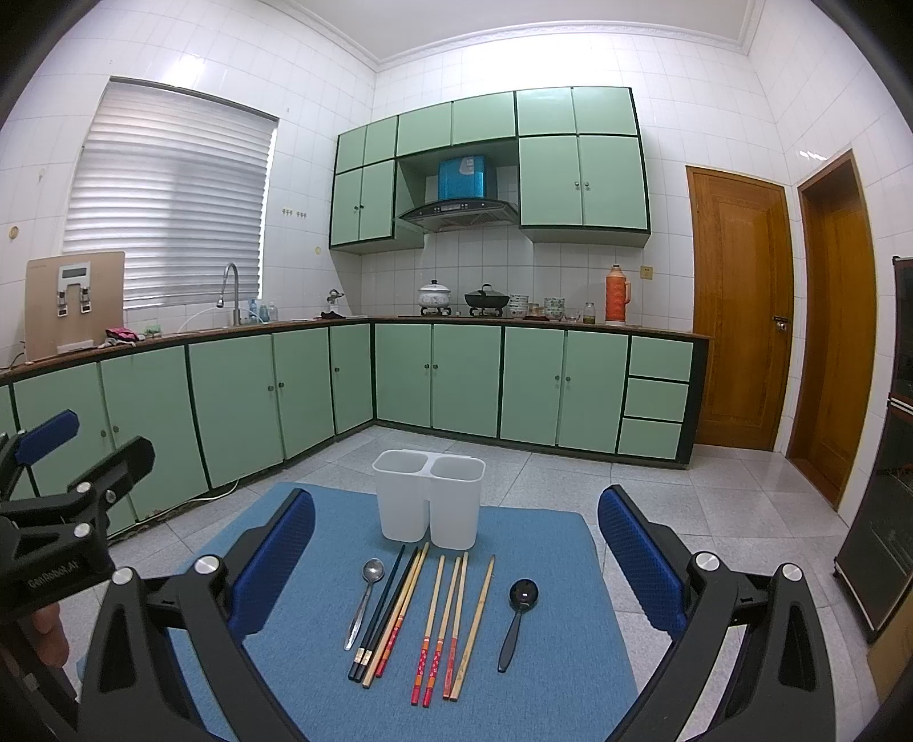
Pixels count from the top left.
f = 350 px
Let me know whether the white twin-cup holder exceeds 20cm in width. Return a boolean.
False
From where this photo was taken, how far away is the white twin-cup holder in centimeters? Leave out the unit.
44.9
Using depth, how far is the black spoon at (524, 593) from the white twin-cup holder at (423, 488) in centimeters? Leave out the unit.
19.0
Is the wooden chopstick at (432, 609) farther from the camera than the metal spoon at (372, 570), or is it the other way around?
metal spoon
